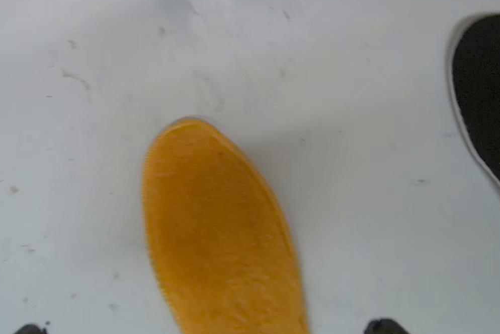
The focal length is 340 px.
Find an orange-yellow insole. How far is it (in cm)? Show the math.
Location: (218, 235)
Endpoints: (174, 315), (300, 279)
Size in pixels = √((300 − 174)² + (315 − 279)²) = 131 px
True size ≈ 7.2 cm
Distance from the camera = focal length × true size / size in pixels = 340 × 7.2 / 131 = 18.7 cm
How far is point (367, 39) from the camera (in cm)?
23.6
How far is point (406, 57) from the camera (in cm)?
22.8
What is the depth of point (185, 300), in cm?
19.0
